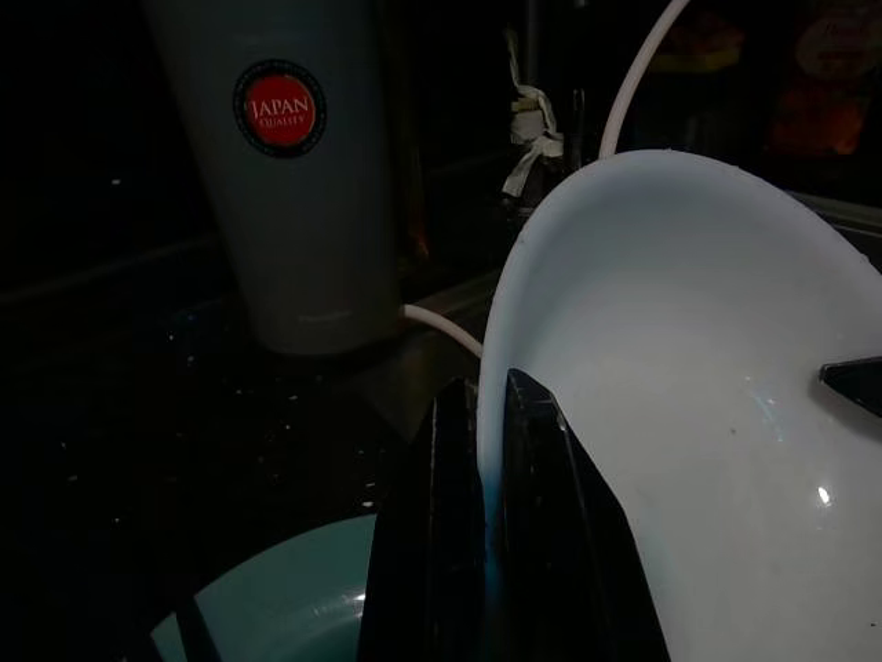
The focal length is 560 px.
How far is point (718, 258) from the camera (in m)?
0.14
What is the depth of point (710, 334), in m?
0.15
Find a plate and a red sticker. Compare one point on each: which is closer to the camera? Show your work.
Plate: at (704, 373), depth ≈ 15.0 cm
Red sticker: at (281, 111), depth ≈ 29.2 cm
Compare the depths: 15.0 < 29.2
Answer: plate
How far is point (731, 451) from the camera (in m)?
0.15
